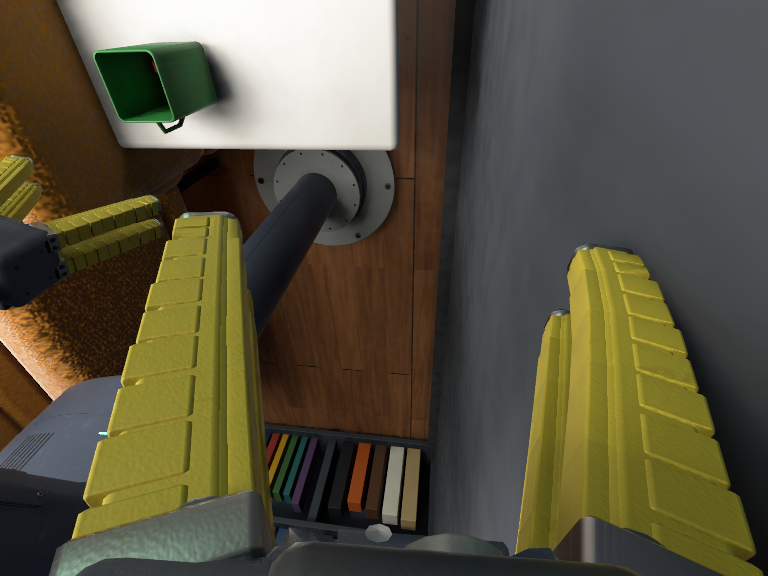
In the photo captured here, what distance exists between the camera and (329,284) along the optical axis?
177.6cm

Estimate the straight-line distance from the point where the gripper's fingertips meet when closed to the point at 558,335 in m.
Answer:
0.060

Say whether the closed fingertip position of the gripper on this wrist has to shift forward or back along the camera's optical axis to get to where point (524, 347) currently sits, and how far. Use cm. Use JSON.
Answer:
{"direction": "forward", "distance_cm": 12.6}

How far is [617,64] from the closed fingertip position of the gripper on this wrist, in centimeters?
11.9

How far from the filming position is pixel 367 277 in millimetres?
1722

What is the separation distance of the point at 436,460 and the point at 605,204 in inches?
84.45

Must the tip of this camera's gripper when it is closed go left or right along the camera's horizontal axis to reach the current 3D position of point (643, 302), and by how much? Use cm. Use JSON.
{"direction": "right", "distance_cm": 6.4}

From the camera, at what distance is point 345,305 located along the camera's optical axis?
1840 millimetres

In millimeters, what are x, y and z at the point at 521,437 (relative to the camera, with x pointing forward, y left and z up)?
(266, -96, -105)

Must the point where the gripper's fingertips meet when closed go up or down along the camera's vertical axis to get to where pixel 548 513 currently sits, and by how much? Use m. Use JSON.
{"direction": "down", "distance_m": 0.056}

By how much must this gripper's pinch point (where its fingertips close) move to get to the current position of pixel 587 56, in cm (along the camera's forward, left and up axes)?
(3.6, -9.0, 10.7)

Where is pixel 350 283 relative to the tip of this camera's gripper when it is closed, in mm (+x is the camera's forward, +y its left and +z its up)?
(1609, 162, 17)

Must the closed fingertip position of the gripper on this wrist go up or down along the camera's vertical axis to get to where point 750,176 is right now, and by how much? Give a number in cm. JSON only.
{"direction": "up", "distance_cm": 2.0}

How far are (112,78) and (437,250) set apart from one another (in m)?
1.222

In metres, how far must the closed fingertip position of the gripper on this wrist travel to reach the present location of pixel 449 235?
1.329

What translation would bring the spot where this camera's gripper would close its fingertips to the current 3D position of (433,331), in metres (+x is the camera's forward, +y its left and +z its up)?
(1.716, -0.235, -0.217)

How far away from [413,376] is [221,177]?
53.23 inches

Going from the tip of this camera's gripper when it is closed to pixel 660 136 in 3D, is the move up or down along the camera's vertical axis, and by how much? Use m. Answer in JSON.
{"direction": "up", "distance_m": 0.043}

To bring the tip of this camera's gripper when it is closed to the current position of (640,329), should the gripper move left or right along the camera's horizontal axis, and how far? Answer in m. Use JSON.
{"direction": "right", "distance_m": 0.056}

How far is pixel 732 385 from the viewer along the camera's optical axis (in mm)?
84
